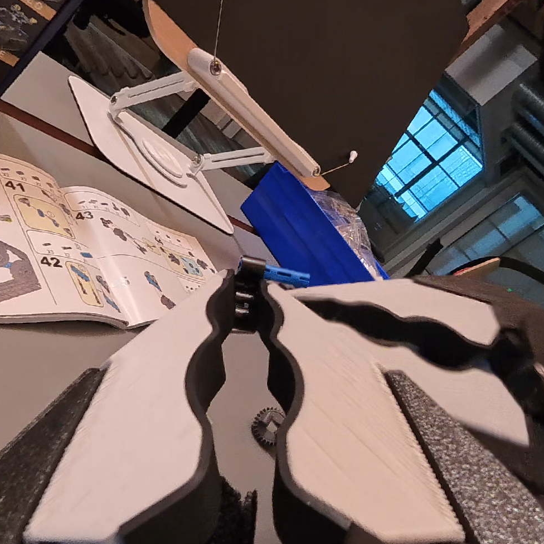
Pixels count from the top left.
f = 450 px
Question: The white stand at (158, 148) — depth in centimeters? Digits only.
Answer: 57.7

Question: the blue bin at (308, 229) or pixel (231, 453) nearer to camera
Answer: pixel (231, 453)

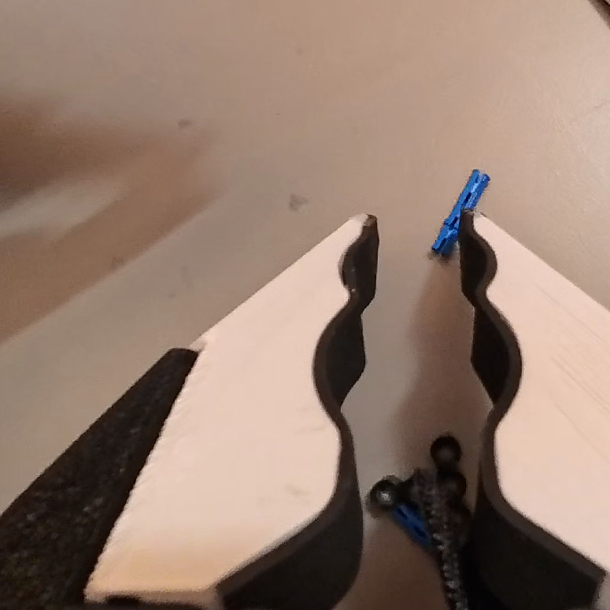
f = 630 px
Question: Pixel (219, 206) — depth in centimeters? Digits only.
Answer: 18.1

